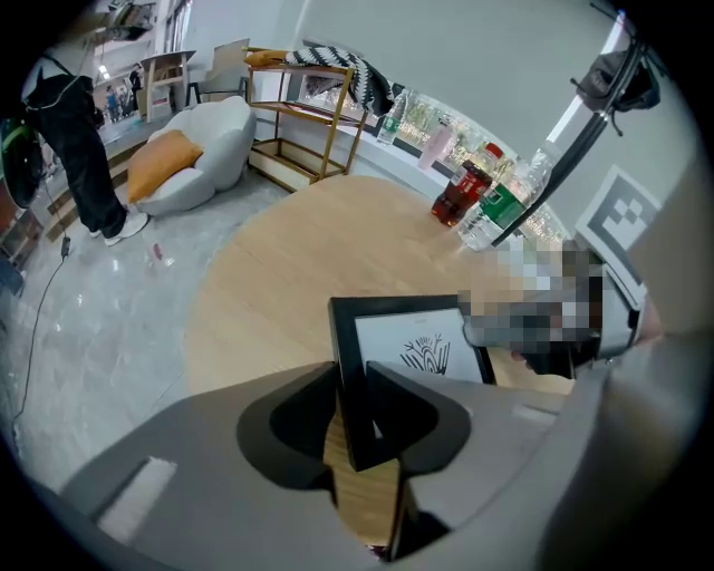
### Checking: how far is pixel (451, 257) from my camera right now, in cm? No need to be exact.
About 23 centimetres.

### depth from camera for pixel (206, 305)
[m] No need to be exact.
About 0.10 metres.

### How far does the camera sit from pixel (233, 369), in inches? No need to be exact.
About 4 inches.

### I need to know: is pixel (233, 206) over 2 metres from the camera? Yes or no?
No.

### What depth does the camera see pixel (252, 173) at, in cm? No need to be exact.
About 93 centimetres.

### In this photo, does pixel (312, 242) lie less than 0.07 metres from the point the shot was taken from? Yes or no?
No.

